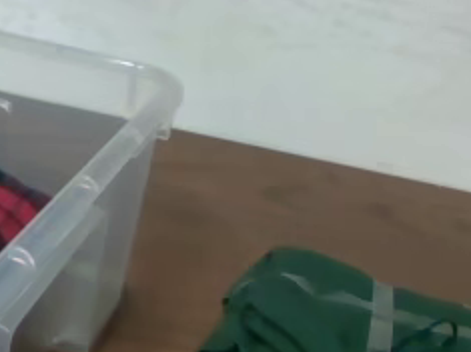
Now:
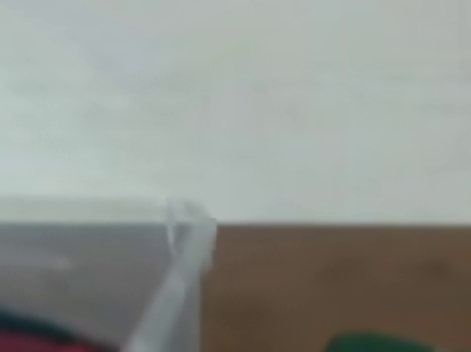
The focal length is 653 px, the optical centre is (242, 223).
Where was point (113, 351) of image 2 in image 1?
[46, 198]
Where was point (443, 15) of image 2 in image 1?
out of view
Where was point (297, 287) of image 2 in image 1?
[240, 201]
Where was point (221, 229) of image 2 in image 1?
[171, 132]
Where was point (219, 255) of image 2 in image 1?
[167, 150]
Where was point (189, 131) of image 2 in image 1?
[159, 20]
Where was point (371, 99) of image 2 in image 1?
[353, 29]
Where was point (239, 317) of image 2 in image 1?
[176, 216]
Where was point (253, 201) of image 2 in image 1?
[210, 110]
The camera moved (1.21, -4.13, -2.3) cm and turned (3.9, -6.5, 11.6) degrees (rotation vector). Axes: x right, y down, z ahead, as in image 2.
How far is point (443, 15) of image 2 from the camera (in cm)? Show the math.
Same point in image 1: out of view, so can't triangulate
Estimated depth ≈ 54.5 cm
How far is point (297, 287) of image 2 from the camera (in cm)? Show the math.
Same point in image 1: (240, 201)
Lens distortion: small
With the camera's turn undone = (240, 201) rotated by (-3.9, 6.5, -11.6) degrees = (314, 239)
Disparity in y = 239 - 287 = -48 px
Pixels from centre = 239 - 223 = 16 px
Depth = (focal length × move down - pixels from centre × move ahead) / disparity = (653 × (-4.13) - 16 × (-2.3)) / (-48) = (-2696.89 - (-36.8)) / (-48) = -2660.09 / (-48) = 55.4 cm
